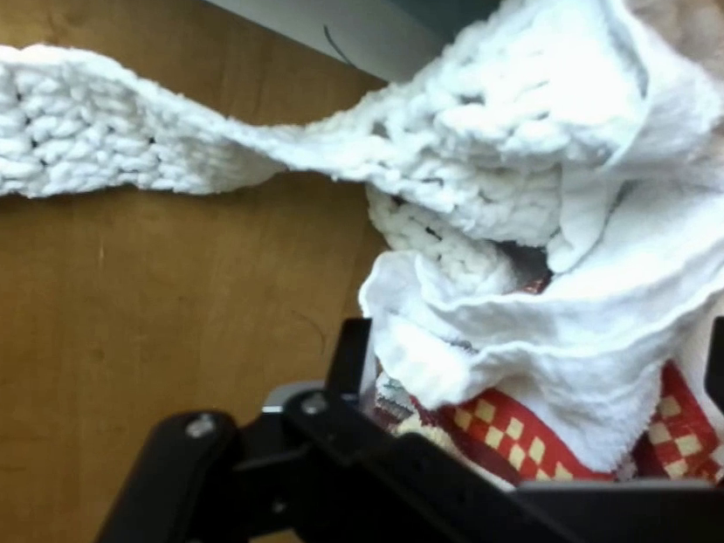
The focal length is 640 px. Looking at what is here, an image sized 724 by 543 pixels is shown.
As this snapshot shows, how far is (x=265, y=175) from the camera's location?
19.0 cm

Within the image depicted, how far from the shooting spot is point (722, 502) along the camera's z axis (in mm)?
88

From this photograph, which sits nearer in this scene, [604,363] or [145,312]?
[604,363]

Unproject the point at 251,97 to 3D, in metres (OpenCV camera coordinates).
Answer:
(-0.032, -0.051, 0.190)

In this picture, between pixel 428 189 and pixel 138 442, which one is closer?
pixel 428 189

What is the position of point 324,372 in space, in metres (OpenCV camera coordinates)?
(-0.015, 0.041, 0.262)

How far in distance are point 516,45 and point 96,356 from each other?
0.188m

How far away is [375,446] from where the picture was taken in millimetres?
97

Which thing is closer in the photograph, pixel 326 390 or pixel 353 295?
pixel 326 390

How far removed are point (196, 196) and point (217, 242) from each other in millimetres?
18

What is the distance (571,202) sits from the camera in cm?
17.1

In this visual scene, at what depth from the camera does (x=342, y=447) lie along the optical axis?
102mm

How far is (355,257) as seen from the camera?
22.8 centimetres

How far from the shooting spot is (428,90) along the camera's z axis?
146mm

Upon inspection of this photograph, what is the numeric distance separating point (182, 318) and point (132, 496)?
14.8 centimetres

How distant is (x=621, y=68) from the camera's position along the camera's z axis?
0.122 meters

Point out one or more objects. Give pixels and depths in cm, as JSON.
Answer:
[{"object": "white knitted strap", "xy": [64, 127], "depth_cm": 18.5}]
